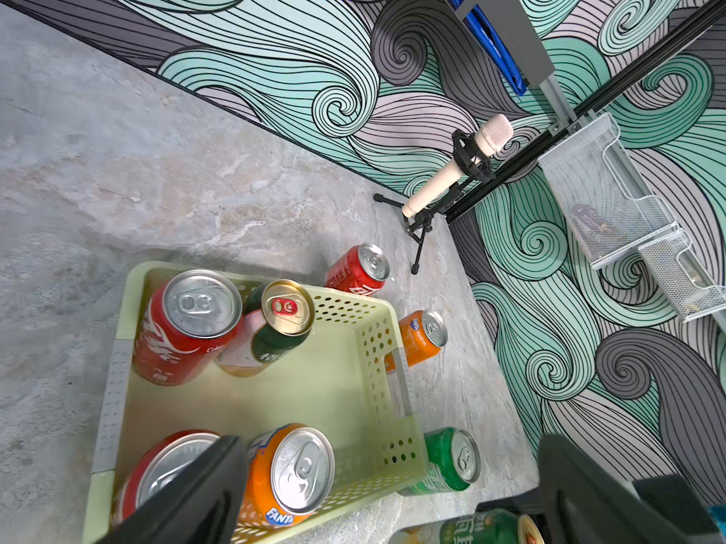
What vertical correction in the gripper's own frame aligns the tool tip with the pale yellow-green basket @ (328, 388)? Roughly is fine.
down 22 cm
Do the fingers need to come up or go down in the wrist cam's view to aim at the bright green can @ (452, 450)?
down
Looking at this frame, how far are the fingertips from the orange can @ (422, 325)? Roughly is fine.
32 cm
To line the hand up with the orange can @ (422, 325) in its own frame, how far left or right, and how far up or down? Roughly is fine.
right 4 cm; down 16 cm
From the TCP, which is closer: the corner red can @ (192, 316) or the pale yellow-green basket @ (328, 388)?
the corner red can
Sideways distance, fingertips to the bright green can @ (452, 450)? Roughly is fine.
right 7 cm
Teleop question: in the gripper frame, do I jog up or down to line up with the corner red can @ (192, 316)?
down
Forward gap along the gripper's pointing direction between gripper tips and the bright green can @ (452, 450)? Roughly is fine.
17 cm
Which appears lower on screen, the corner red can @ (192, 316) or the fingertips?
the fingertips
